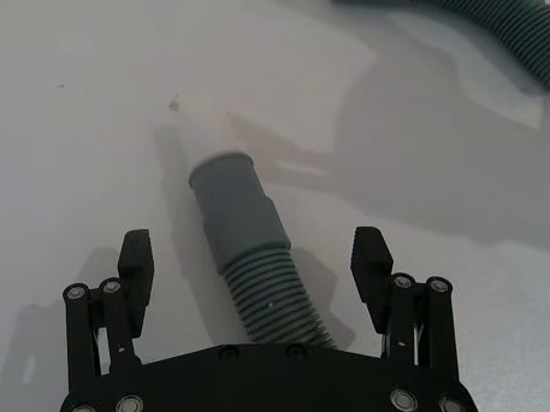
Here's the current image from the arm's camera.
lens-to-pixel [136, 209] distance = 18.2 cm
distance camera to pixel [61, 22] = 21.8 cm
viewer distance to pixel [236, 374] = 9.9 cm
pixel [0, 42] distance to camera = 20.7 cm
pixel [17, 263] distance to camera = 16.5 cm
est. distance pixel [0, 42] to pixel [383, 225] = 19.1 cm
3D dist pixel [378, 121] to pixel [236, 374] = 15.1 cm
